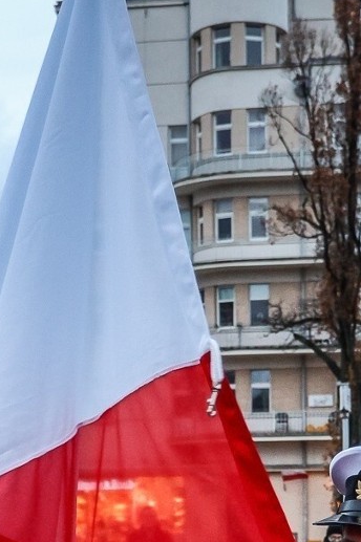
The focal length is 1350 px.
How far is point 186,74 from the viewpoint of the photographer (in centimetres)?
5482

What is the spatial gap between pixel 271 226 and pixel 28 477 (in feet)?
92.0

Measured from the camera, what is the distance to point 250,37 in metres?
52.7

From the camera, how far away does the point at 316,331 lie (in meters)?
45.5

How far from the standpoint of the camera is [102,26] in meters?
2.74

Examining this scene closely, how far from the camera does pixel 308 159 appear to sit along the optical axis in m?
47.6

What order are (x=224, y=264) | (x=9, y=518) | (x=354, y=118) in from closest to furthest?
(x=9, y=518) → (x=354, y=118) → (x=224, y=264)

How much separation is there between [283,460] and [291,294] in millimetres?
6326

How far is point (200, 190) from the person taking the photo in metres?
52.2

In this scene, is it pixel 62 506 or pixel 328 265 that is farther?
pixel 328 265

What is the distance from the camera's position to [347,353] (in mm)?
23111

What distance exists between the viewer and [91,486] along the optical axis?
98.2 inches

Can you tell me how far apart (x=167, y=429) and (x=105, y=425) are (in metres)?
0.12

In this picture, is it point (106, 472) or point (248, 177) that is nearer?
point (106, 472)

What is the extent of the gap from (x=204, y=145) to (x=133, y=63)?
166ft

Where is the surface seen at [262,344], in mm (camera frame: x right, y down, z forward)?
(3090, 2751, 50639)

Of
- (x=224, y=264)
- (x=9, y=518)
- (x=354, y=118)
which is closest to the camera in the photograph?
(x=9, y=518)

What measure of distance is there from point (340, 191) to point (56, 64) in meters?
21.4

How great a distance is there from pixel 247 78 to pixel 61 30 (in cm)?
4982

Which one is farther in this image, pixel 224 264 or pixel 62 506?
pixel 224 264

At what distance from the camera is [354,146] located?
77.5 feet

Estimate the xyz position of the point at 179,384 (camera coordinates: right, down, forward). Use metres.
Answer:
(0.00, 0.21, 2.50)

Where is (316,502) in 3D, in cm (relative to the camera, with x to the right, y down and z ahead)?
(499, 850, 4906)
